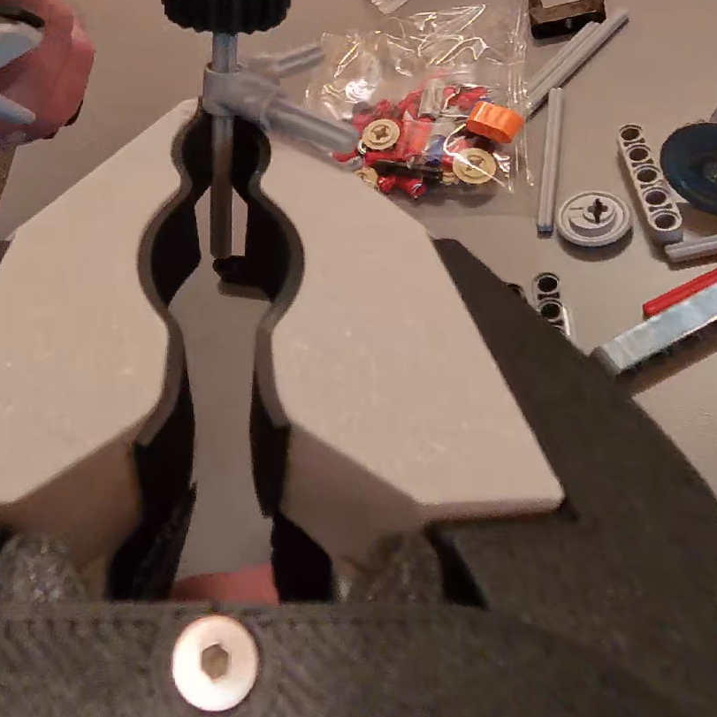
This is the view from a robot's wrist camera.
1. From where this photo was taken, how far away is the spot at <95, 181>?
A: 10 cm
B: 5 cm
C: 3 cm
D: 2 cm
A
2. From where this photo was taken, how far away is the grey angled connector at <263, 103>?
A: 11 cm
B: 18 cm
A
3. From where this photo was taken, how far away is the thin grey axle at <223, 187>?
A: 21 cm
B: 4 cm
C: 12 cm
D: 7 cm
C
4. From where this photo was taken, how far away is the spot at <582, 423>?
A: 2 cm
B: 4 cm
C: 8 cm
C
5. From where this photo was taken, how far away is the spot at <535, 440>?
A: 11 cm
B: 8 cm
B
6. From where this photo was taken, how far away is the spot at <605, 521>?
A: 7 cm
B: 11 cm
A
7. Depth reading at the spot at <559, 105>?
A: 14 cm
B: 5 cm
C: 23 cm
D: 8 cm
C
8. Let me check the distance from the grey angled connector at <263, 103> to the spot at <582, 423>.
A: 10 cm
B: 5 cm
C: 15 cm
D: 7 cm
D
